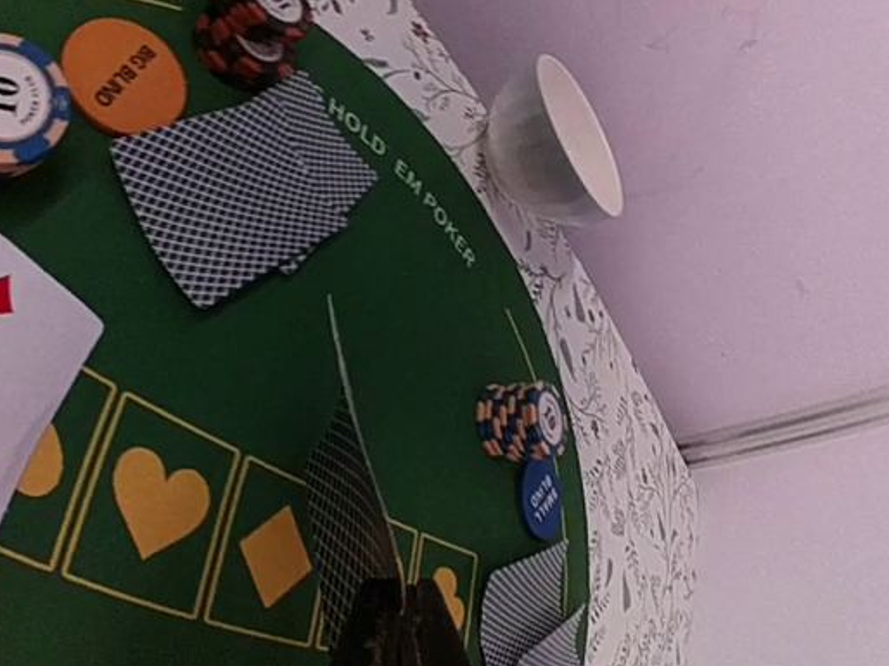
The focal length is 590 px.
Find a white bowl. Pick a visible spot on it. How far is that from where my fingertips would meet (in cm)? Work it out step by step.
Where the fingertips would meet: pixel (399, 600), depth ≈ 9.3 cm
White bowl: pixel (549, 154), depth ≈ 32.5 cm
Ahead = object depth - fingertip depth = 32.5 - 9.3 = 23.2 cm
Right of the fingertips ≈ 8.9 cm
Down from the fingertips ≈ -13.5 cm
Distance = √(ahead² + right² + down²) = √(23.2² + 8.9² + (-13.5)²) = 28.3 cm
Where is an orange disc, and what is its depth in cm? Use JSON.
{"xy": [125, 78], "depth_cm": 17.5}
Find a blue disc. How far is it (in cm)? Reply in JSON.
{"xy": [540, 488], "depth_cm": 30.5}
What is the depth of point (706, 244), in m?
0.49
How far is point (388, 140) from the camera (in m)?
0.29
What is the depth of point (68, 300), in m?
0.14
